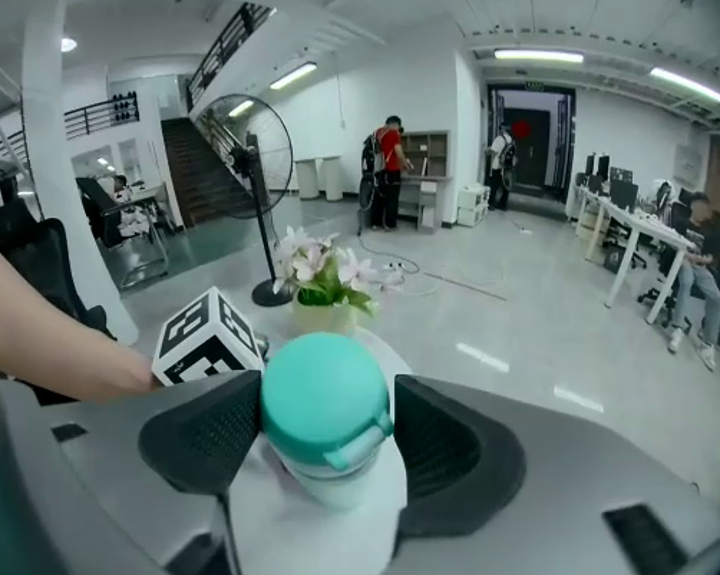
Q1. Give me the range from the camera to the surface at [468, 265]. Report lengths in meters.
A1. Around 2.084 meters.

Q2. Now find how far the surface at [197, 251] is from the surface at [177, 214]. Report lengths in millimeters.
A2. Close to 1698 millimeters.

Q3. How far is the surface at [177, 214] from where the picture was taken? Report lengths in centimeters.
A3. The depth is 262.2 centimeters.

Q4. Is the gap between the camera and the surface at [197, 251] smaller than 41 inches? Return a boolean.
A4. False

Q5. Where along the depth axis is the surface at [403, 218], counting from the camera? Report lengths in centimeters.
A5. Roughly 337.0 centimeters.

